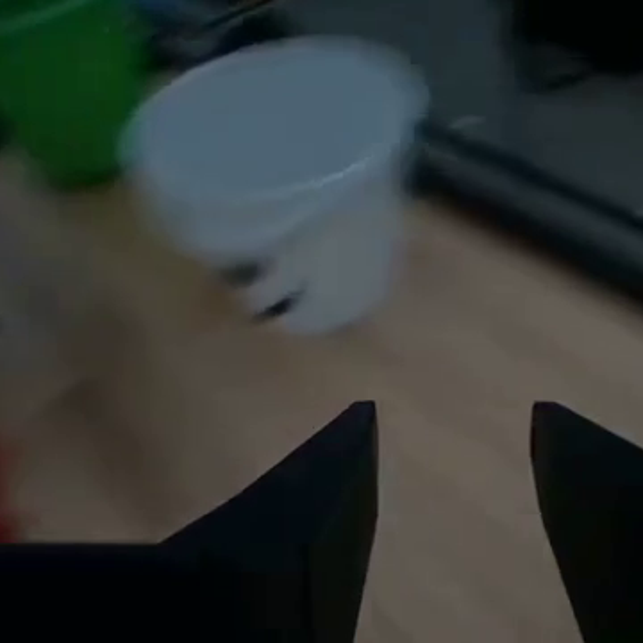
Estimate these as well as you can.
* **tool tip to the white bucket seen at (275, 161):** 29.9 centimetres.
